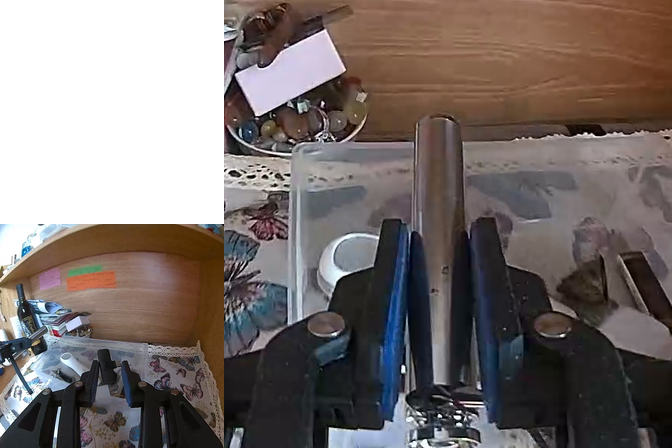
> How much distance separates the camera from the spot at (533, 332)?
0.084 metres
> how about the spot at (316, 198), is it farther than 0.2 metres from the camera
Yes
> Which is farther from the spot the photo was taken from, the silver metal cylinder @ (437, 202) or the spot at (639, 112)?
The spot at (639, 112)
